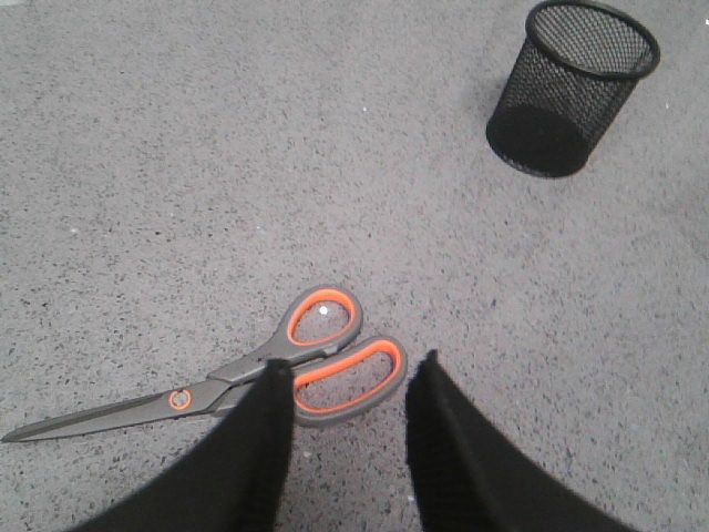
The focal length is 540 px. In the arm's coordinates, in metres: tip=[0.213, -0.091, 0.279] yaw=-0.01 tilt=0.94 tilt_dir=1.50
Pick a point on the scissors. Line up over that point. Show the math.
Scissors: at (213, 396)
Spot straight below the gripper: (308, 515)
Error right in the image ≈ -0.053 m
Error up in the image ≈ 0.052 m
Image right, in the arm's axes = (cos(yaw), sin(yaw)) = (cos(-0.01), sin(-0.01)) = (1.000, -0.010)
Image up, in the arm's axes = (-sin(yaw), cos(yaw)) = (0.010, 1.000)
Move = error right × image right + error up × image up = -0.053 × (1.000, -0.010) + 0.052 × (0.010, 1.000) = (-0.052, 0.053) m
Target = tip + move = (0.213, -0.091) + (-0.052, 0.053) = (0.161, -0.038) m
Length of the move = √((-0.052)² + 0.053²) = 0.074 m
Lined up to begin with (within 0.02 m)? 0.074 ≥ 0.02, so no
